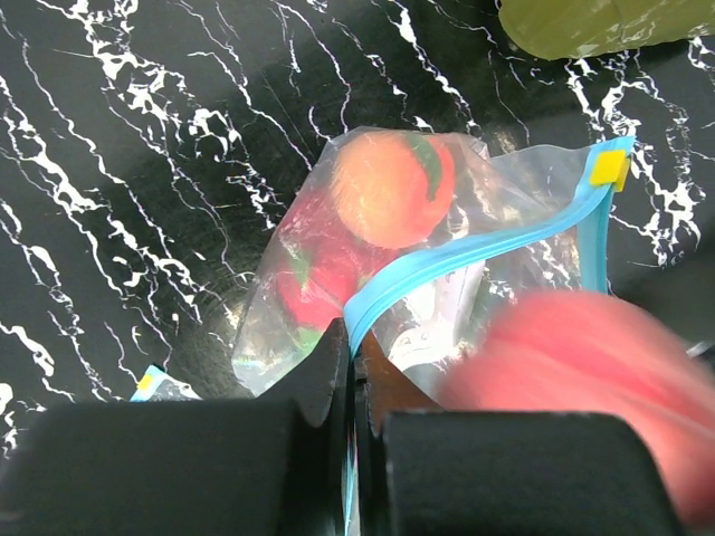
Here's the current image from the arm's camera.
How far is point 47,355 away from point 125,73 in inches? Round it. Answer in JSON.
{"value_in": 10}
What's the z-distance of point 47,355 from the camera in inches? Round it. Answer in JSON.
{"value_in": 15}
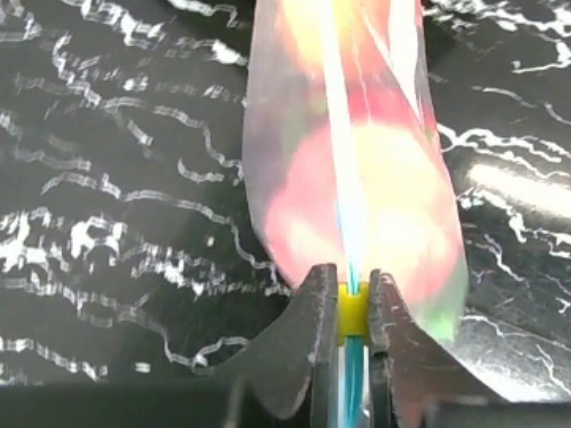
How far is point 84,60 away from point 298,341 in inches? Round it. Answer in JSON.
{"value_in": 20}
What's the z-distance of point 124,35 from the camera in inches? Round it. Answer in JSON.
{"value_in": 22}
